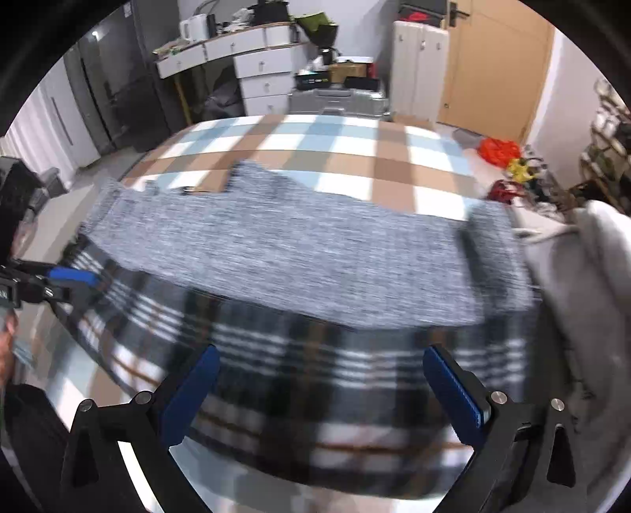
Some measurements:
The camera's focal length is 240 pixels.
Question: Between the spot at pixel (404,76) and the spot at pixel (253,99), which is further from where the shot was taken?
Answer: spot at pixel (253,99)

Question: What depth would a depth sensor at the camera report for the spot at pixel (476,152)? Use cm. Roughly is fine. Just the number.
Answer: 118

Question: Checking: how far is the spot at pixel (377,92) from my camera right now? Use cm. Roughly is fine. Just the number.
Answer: 86

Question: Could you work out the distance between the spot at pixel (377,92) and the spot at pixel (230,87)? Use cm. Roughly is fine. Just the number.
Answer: 96

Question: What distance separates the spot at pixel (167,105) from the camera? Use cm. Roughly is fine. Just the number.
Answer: 116

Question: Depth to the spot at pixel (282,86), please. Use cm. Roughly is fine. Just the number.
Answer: 103

